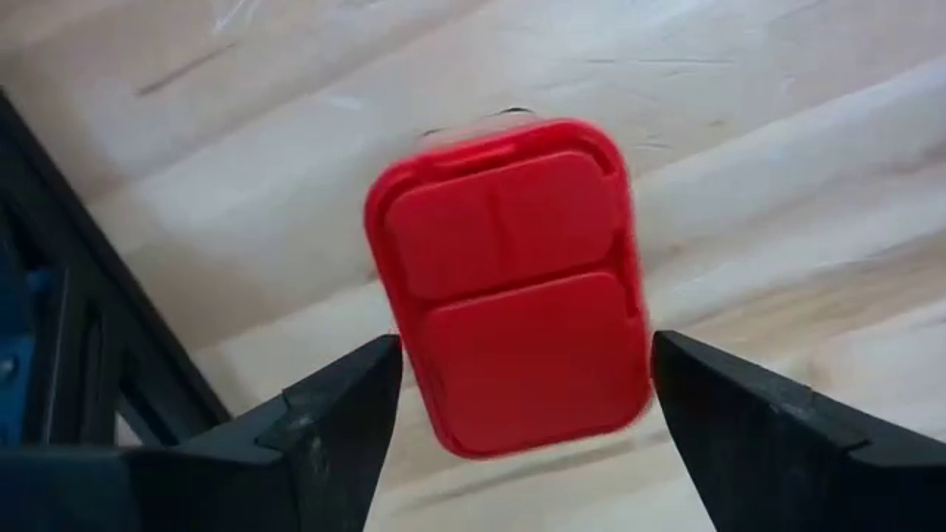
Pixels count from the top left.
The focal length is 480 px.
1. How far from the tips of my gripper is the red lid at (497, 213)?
Approximately 3.6 cm
